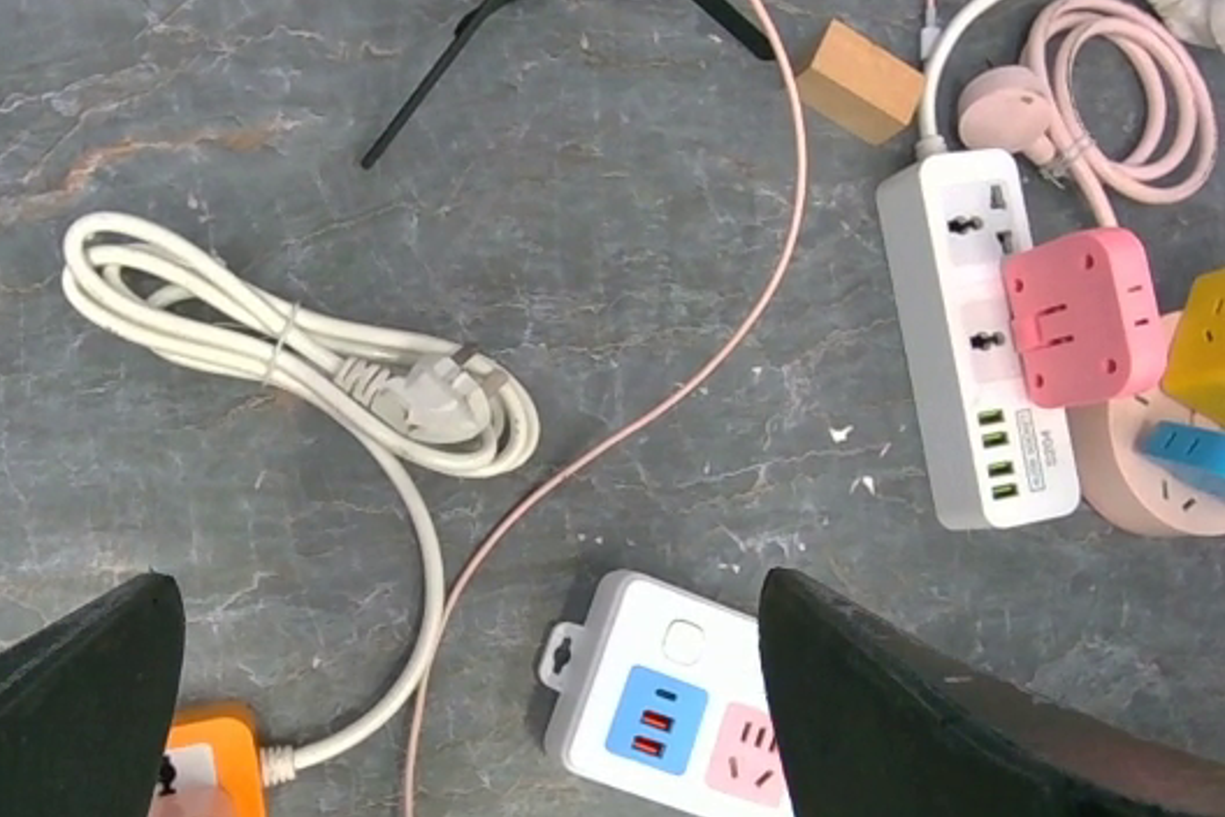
[request] If you guide a person sharing the camera's view toward the pink plug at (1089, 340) by clock directions, with 12 straight ahead, is it closer to 9 o'clock or 3 o'clock?
[reply] 3 o'clock
[request] After rotating the picture half a turn, is the pink plug on the left or right of the white power strip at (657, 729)?
[reply] left
[request] With image rows numbered from the top starting at zero, is the row number of the white power strip larger than that of the pink plug?
[reply] yes
